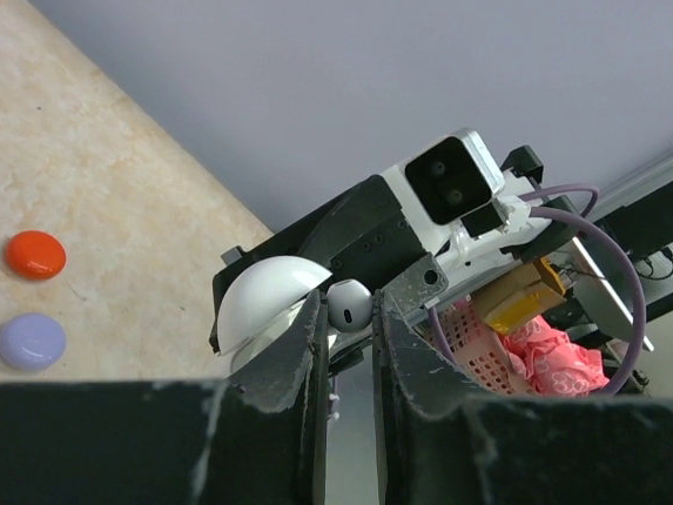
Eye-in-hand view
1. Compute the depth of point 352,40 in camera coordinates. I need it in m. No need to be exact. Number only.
0.69
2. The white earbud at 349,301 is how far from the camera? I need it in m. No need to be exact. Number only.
0.14
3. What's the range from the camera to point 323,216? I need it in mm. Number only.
234
